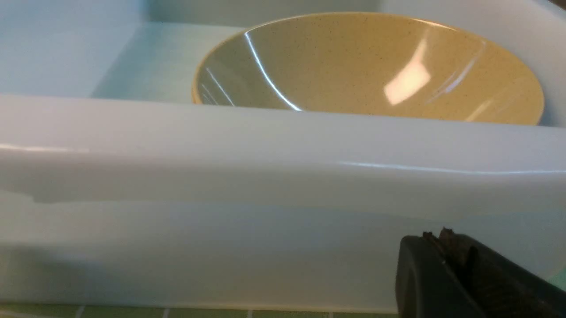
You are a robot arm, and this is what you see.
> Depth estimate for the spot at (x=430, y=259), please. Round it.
~0.10 m
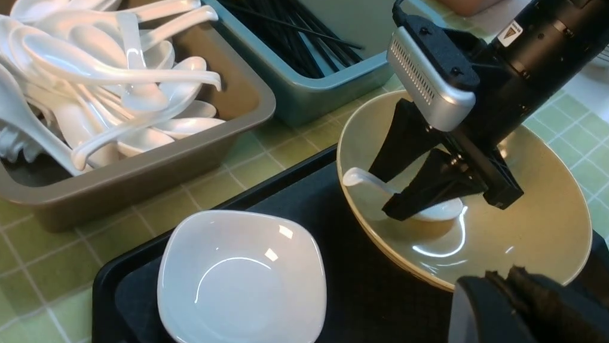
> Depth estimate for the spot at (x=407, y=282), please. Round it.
~0.47 m
